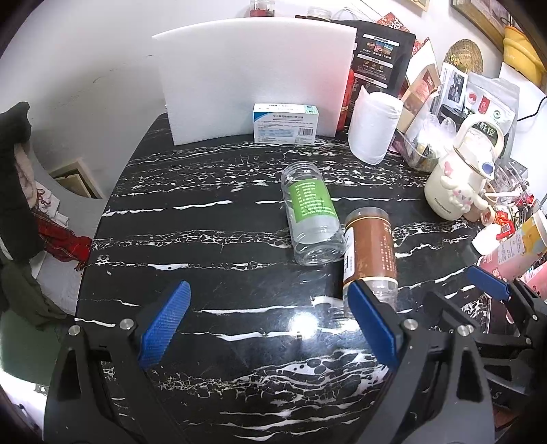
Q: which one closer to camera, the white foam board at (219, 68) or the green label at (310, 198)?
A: green label
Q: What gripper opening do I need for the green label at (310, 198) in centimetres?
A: 4.6
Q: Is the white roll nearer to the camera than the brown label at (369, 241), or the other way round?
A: brown label
